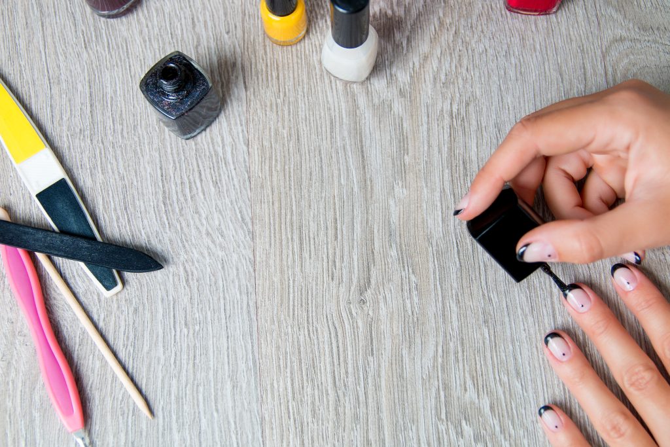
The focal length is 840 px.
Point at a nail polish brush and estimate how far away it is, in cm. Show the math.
Pixel: (508, 233)
Opposite edges: (491, 204), (563, 292)
Size in pixels = sqrt((563 - 491)**2 + (292 - 204)**2) = 114 px
Real size ~ 5.2 cm
Depth = focal length * real size / size in pixels = 840 * 5.2 / 114 = 38.3 cm
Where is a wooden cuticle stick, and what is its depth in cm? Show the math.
Pixel: (95, 334)
Opposite edges: (37, 252), (151, 417)
Size in pixels = sqrt((151 - 37)**2 + (417 - 252)**2) = 201 px
Real size ~ 9.4 cm
Depth = focal length * real size / size in pixels = 840 * 9.4 / 201 = 39.3 cm
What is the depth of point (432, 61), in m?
0.41
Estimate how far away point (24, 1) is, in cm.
41.9
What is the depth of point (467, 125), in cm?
40.9
